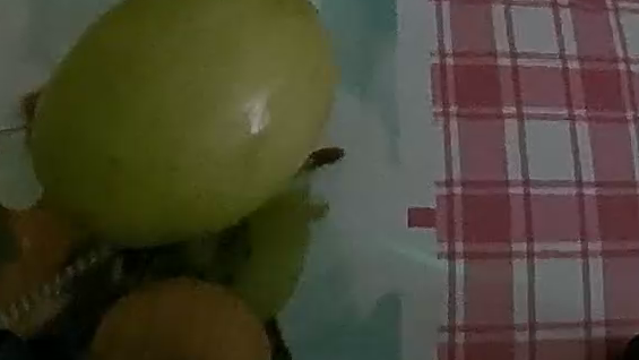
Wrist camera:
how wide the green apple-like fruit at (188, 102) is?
5.0 centimeters
